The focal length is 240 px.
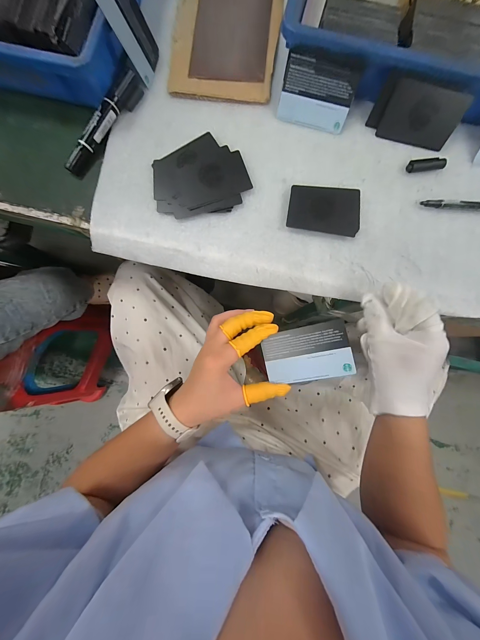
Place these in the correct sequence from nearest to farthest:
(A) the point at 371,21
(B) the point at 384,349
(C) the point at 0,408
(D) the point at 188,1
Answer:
(B) the point at 384,349, (A) the point at 371,21, (D) the point at 188,1, (C) the point at 0,408

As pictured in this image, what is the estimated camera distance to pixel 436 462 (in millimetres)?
1011

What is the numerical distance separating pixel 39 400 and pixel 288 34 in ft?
3.072

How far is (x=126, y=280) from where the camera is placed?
1.428 feet

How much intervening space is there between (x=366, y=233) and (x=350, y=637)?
0.351 meters

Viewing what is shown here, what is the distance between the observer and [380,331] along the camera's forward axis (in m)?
0.247

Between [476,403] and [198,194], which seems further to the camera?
[476,403]

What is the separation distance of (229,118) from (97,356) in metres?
0.846

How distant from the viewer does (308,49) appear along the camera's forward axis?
263 millimetres

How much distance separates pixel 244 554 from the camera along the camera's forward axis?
18.0cm

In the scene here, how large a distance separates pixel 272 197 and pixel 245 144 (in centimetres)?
7.6

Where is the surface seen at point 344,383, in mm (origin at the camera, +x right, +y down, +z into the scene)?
(197, 119, 450)

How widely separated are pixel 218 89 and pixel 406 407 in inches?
16.94

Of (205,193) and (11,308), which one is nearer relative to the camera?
(205,193)

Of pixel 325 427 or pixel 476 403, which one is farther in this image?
pixel 476 403

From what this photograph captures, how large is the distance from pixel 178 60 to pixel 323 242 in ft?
0.963

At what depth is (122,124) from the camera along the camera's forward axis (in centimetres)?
29.8

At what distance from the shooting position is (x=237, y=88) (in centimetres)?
30.3

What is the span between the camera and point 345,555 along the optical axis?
0.178 m

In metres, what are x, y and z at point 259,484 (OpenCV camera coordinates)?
(0.020, 0.171, 0.247)

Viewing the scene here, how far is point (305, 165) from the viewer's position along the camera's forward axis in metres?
0.302

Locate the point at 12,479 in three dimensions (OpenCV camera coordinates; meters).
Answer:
(-0.873, 0.612, 0.915)

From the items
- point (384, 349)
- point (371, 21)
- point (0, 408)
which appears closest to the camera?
point (384, 349)
